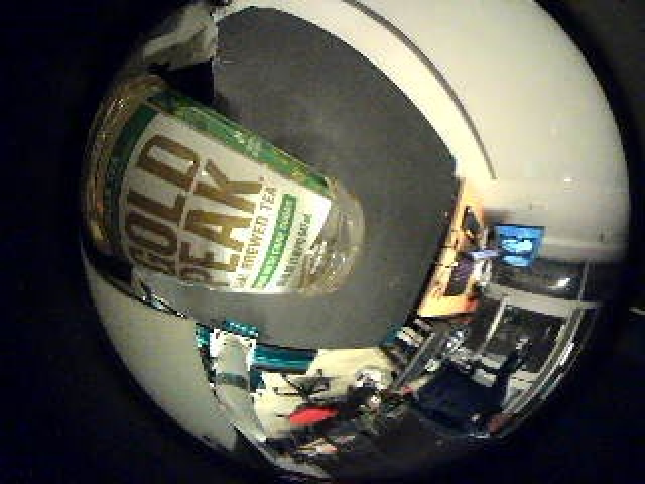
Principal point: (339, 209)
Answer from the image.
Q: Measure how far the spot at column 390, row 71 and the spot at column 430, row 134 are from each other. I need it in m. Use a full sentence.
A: The straight-line distance between the spot at column 390, row 71 and the spot at column 430, row 134 is 0.289 metres.
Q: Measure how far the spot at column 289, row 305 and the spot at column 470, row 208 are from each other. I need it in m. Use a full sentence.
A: The straight-line distance between the spot at column 289, row 305 and the spot at column 470, row 208 is 0.871 metres.
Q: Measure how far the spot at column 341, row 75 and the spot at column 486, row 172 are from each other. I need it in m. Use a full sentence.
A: The straight-line distance between the spot at column 341, row 75 and the spot at column 486, row 172 is 0.869 metres.
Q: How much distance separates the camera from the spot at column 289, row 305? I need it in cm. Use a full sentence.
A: The camera sees the spot at column 289, row 305 at a depth of 28.8 centimetres.
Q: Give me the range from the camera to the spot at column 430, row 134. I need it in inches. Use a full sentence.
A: The distance between the lens and the spot at column 430, row 134 is 20.8 inches.
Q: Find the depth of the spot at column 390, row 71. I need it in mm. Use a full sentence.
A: In camera coordinates, the spot at column 390, row 71 has a depth of 454 millimetres.
